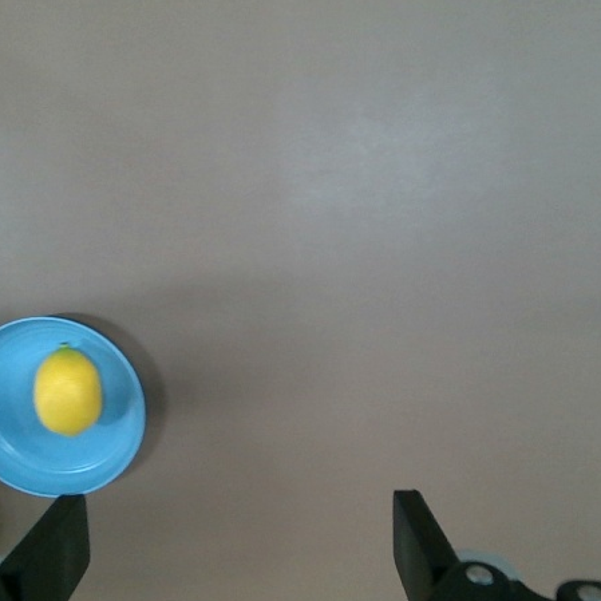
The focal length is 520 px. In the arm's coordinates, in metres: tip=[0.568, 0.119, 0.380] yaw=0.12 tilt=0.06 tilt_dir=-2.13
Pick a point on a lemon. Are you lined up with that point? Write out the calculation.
Lemon: pixel (68, 390)
Spot straight below the gripper: (275, 309)
Offset right in the image ≈ -0.194 m
Offset up in the image ≈ -0.064 m
Image right, in the arm's axes = (cos(yaw), sin(yaw)) = (cos(0.12), sin(0.12)) = (0.993, 0.120)
Image up, in the arm's axes = (-sin(yaw), cos(yaw)) = (-0.120, 0.993)
Move = offset right × image right + offset up × image up = -0.194 × (0.993, 0.120) + (-0.064) × (-0.120, 0.993) = (-0.185, -0.087) m
New position = tip + move = (0.568, 0.119) + (-0.185, -0.087) = (0.383, 0.032) m
Distance to move = √((-0.185)² + (-0.087)²) = 0.204 m
Lined up (within 0.02 m)? 0.204 ≥ 0.02, so no
